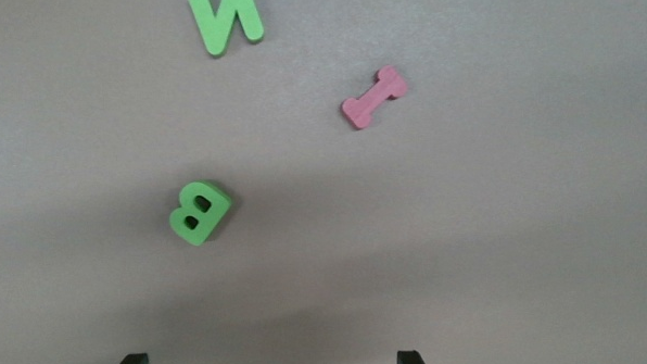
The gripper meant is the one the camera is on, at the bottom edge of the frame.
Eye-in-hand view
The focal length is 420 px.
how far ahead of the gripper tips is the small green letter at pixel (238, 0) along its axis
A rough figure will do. 5 centimeters more.
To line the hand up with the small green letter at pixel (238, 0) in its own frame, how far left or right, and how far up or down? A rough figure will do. You'd move 2 centimeters to the left and 15 centimeters up.
